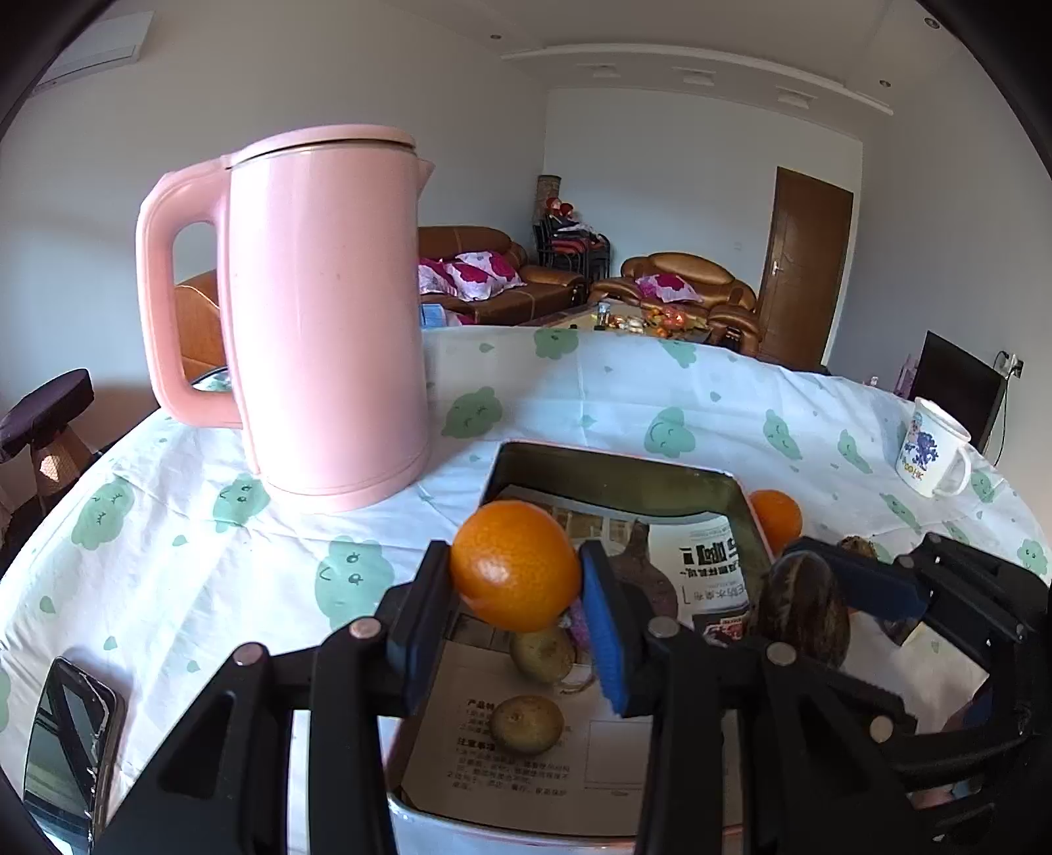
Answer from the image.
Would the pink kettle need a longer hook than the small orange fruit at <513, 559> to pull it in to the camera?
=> yes
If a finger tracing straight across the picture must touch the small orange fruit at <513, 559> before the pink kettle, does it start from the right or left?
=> right
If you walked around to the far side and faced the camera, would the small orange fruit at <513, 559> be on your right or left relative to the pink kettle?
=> left
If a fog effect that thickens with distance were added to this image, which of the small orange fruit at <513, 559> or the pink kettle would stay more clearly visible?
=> the small orange fruit
